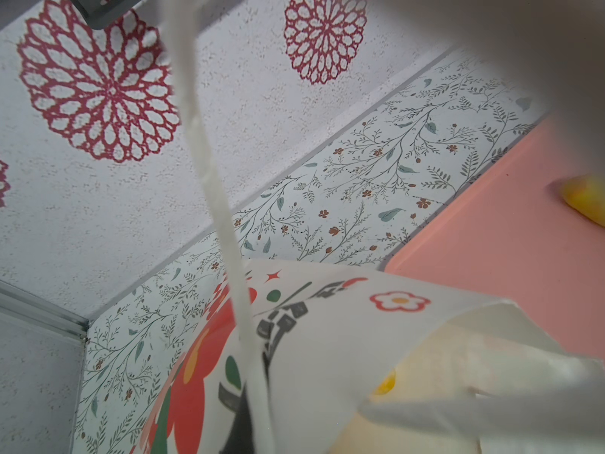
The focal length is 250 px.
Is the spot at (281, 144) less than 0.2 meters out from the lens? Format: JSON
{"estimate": false}
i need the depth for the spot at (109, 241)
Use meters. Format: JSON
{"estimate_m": 0.45}
